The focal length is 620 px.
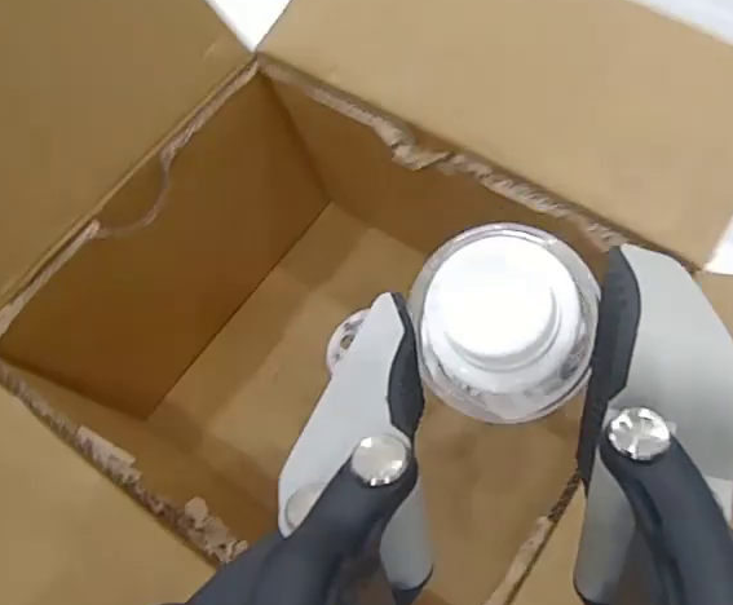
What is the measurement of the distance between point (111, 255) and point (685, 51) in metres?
0.349

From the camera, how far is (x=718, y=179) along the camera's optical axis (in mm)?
282

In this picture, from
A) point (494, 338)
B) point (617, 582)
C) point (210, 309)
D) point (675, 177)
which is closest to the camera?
point (617, 582)

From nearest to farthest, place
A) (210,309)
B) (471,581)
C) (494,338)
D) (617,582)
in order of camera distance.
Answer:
(617,582) → (494,338) → (471,581) → (210,309)

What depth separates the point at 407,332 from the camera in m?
0.112

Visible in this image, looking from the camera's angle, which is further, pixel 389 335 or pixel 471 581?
pixel 471 581

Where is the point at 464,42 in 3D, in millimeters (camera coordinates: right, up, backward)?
(52, 147, -355)

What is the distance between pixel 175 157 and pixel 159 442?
18.2 centimetres

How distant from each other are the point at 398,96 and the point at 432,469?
0.242 m

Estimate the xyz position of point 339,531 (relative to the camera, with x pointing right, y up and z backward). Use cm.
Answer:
(-0.3, -3.0, -8.4)

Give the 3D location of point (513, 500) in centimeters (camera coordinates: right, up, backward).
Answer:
(9.3, -13.5, -40.3)

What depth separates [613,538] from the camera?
0.273 ft

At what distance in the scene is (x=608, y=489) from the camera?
8.2cm

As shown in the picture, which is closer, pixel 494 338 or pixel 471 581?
pixel 494 338

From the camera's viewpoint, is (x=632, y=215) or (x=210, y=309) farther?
(x=210, y=309)

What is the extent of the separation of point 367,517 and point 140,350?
0.406 meters

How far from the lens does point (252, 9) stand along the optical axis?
2.235 feet

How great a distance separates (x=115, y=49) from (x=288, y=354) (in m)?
0.231

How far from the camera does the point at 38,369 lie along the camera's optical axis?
40.8 centimetres

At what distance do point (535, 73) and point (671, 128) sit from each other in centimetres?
8.3

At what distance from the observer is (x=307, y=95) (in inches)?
15.98

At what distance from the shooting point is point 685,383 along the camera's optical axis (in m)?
0.085

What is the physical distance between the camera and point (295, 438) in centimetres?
46.3
